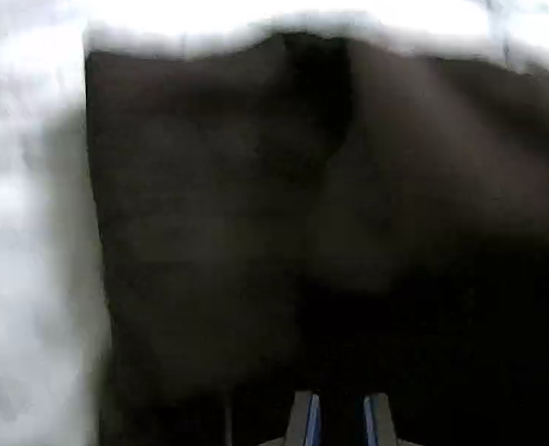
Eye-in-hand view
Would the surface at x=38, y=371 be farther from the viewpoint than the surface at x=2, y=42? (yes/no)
no
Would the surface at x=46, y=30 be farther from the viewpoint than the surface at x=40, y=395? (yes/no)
yes
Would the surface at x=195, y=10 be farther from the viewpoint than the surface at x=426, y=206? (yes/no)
yes
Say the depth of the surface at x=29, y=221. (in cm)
27.7 cm from the camera.
